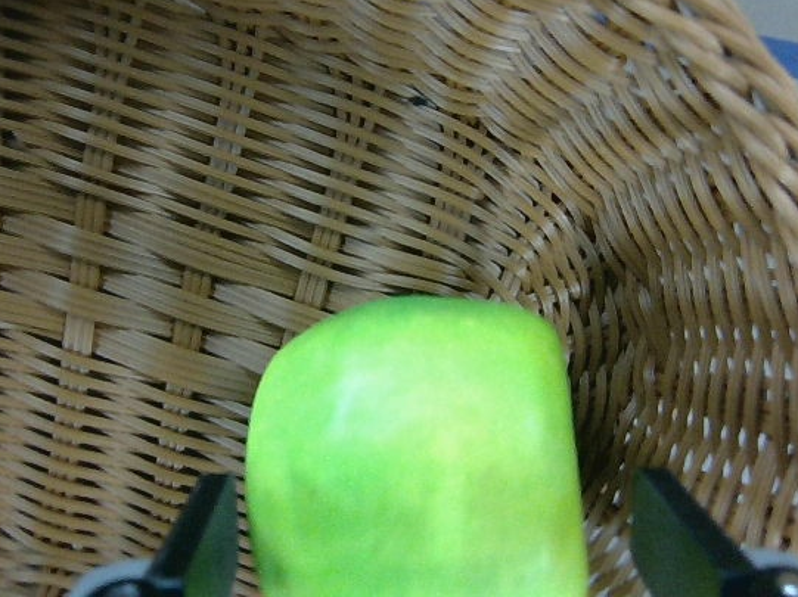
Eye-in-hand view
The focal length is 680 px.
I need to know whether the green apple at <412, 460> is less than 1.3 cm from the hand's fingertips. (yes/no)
no

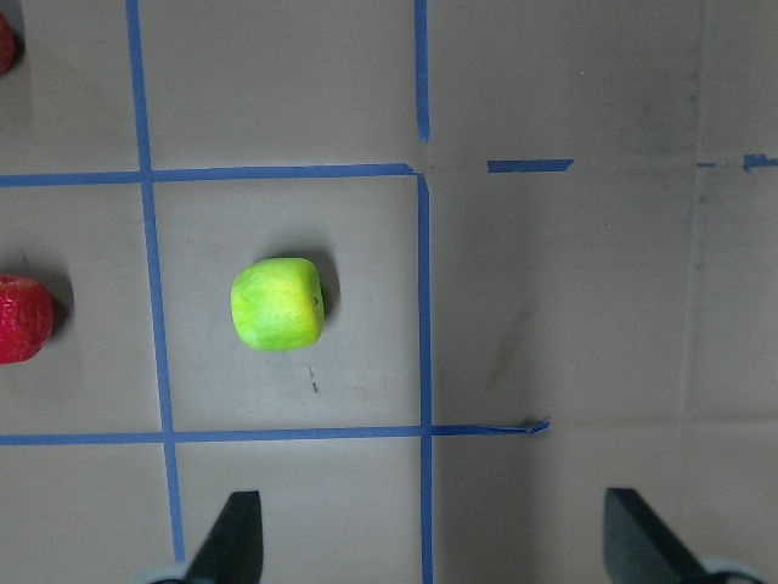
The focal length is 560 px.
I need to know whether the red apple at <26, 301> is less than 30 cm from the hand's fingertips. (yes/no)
no

